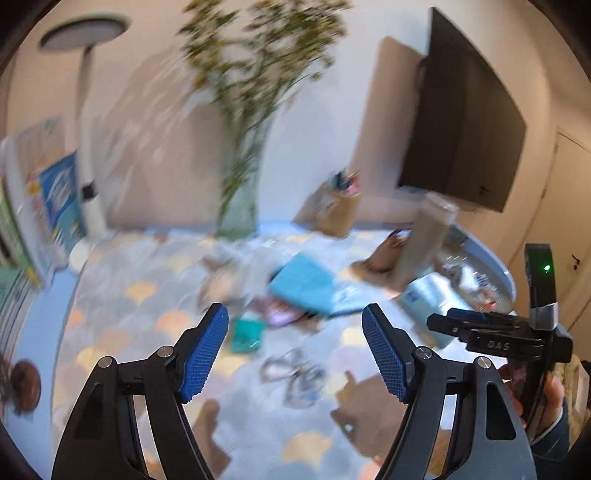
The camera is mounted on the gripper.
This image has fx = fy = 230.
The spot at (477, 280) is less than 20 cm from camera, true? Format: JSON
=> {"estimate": false}
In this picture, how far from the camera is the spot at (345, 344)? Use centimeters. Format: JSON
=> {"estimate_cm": 29.9}
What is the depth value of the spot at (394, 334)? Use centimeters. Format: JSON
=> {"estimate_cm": 8.3}
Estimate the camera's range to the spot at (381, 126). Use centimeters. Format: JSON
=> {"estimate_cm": 50.2}
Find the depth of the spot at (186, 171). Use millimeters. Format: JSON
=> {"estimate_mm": 424}
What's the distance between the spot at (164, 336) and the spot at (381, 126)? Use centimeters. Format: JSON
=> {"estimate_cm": 64.4}
